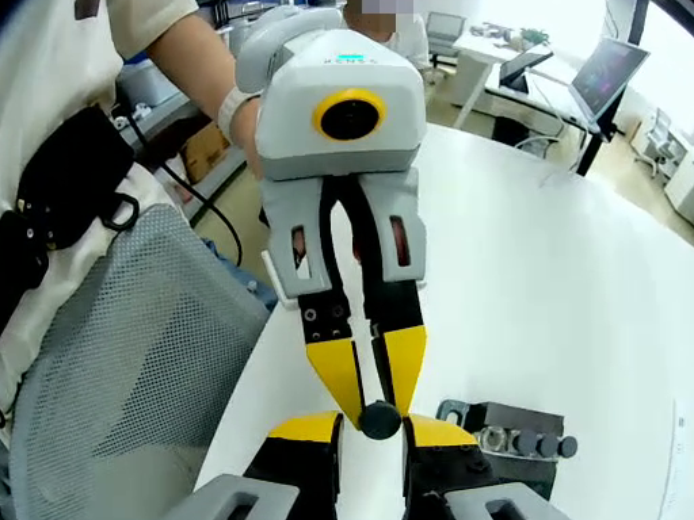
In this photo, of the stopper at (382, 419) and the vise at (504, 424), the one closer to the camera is the stopper.
